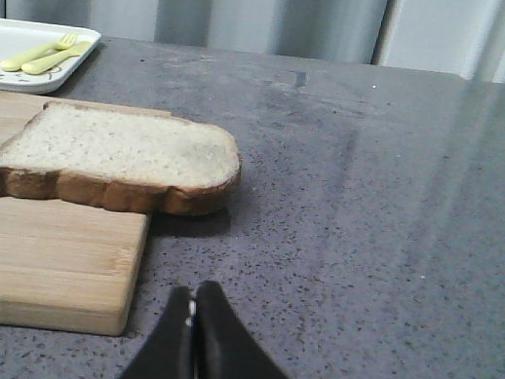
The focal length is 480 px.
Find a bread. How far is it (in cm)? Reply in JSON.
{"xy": [114, 161], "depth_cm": 27.4}
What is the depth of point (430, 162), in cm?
40.6
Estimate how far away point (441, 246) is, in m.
0.289
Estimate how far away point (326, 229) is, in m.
0.294
